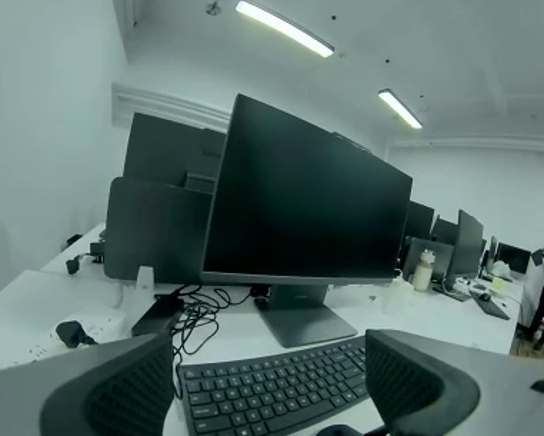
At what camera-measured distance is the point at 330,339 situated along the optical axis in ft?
1.377

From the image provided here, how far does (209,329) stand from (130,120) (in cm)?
356.8

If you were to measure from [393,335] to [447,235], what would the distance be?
6.749 feet

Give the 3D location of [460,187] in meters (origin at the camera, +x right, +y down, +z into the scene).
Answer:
(3.545, -0.607, 3.252)

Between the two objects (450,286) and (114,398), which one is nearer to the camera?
(114,398)

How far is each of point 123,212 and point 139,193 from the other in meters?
0.054

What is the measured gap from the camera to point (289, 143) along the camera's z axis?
15.29 inches

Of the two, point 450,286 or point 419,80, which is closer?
point 450,286

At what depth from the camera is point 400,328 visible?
1.718 ft

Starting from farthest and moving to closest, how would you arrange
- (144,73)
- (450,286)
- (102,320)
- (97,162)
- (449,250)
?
(144,73) > (97,162) > (449,250) > (450,286) > (102,320)

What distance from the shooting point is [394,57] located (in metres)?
2.560

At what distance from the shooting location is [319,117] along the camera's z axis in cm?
386.9

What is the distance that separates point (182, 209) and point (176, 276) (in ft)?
0.572

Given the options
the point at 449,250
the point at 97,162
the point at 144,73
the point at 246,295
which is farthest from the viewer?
the point at 144,73

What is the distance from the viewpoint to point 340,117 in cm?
406.2

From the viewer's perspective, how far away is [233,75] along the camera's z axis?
312.6cm

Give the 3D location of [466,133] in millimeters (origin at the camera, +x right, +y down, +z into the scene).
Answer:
(3730, -1689, 3155)

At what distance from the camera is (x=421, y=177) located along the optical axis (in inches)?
155.28

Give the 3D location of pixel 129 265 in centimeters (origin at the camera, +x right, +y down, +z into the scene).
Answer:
(-33.8, 10.8, 45.3)

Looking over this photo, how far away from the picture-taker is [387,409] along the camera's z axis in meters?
0.058

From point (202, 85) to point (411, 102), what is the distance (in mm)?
3777

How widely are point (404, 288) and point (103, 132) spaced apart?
3436 mm

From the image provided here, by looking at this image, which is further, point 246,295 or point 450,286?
point 450,286
